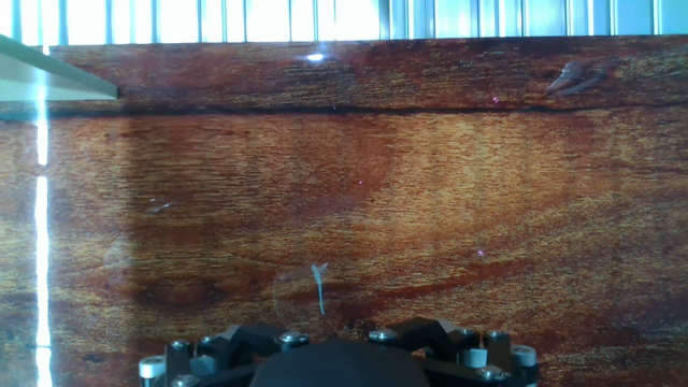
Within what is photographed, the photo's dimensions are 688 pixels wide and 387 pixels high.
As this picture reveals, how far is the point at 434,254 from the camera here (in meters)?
0.418

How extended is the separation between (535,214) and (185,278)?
30.5 cm

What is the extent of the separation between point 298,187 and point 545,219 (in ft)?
0.705

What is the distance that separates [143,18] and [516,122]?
331 millimetres

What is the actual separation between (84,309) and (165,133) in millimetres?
163

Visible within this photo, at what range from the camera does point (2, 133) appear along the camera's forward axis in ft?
1.353

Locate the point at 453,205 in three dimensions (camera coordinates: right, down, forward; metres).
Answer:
(0.091, 0.015, 0.419)

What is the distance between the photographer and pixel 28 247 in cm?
41.2

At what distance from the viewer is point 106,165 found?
0.414 metres

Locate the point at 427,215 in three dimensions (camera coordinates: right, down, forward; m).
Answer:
(0.069, 0.023, 0.418)

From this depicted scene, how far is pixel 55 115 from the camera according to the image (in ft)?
1.357

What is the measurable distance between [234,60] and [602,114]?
0.320 metres

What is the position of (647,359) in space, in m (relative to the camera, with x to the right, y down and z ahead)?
(0.261, 0.148, 0.423)

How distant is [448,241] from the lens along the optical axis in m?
0.419

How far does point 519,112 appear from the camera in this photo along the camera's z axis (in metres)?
0.420

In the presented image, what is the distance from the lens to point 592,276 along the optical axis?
1.382 feet

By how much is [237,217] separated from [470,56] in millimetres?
244

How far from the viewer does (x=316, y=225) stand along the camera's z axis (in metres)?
0.417
